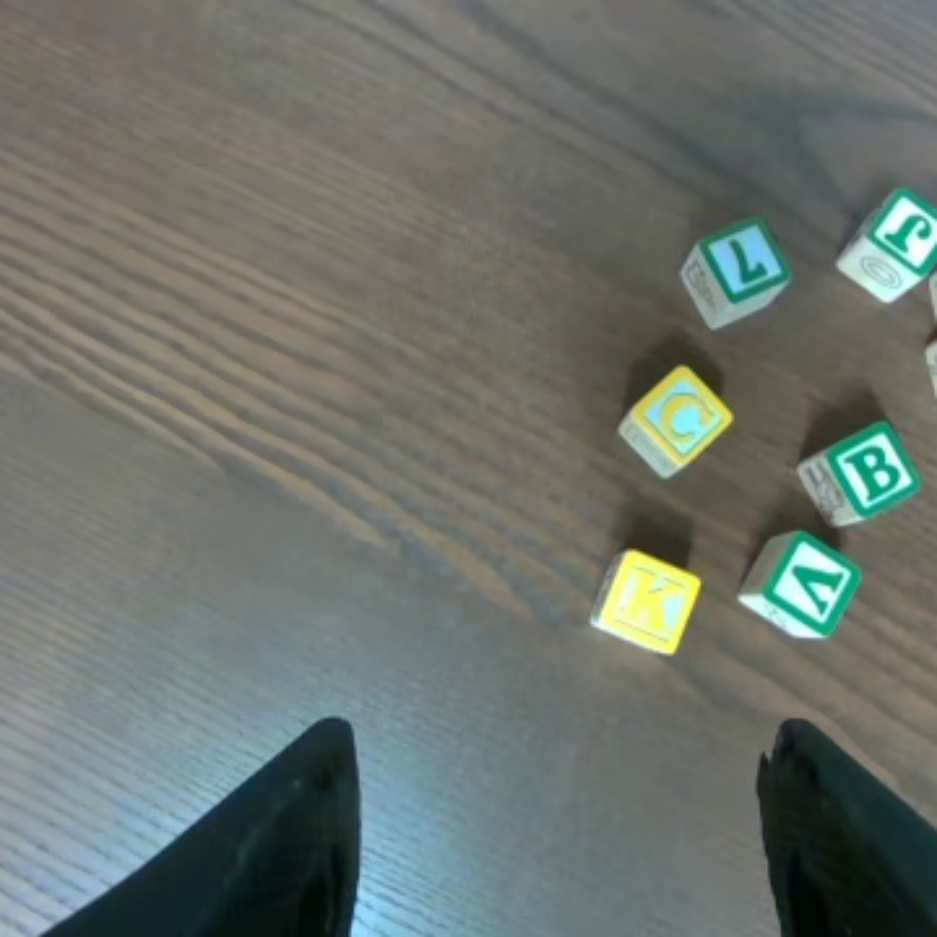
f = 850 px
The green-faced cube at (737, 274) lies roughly 27.3 cm from the fingertips.
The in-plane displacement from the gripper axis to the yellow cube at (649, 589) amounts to 3.4 cm right and 10.3 cm down.
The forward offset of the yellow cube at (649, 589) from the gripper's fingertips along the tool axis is 18.8 cm.
